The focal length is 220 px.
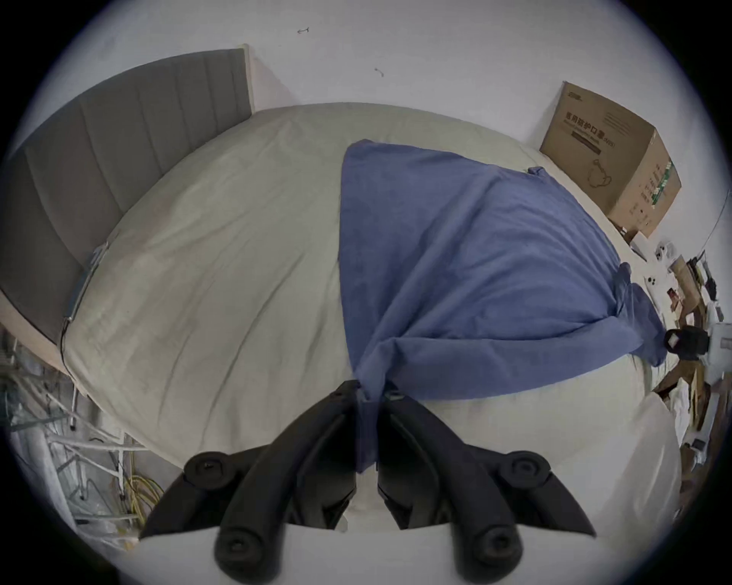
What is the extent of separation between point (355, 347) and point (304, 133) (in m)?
0.512

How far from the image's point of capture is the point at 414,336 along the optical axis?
0.510 ft

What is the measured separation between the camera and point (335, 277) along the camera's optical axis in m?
0.186

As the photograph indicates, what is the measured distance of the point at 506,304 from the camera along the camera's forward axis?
0.579ft

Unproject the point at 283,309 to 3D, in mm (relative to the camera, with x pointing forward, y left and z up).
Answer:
(166, 66, -13)

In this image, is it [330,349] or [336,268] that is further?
[336,268]

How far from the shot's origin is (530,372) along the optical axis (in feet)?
0.451

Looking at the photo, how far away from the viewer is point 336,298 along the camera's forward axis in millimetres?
176

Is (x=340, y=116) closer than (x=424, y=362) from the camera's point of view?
No

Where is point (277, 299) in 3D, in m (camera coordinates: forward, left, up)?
(0.170, 0.074, -0.005)

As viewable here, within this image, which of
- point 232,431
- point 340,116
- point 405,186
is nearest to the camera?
point 232,431

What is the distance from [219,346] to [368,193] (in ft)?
0.783

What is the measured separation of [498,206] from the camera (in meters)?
0.266

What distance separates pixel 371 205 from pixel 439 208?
85 millimetres

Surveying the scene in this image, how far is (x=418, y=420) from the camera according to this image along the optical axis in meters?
0.069

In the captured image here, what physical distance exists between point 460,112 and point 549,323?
108.4 cm

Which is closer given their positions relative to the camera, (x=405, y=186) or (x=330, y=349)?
(x=330, y=349)

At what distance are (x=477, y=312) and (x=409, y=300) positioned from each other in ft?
0.203

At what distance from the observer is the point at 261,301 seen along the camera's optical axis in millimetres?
168

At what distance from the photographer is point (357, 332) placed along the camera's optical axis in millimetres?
160

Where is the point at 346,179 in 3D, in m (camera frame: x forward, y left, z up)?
(0.277, 0.028, 0.160)

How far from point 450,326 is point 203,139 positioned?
0.854 meters

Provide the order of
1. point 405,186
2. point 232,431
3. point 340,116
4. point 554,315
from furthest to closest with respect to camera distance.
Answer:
point 340,116, point 405,186, point 554,315, point 232,431
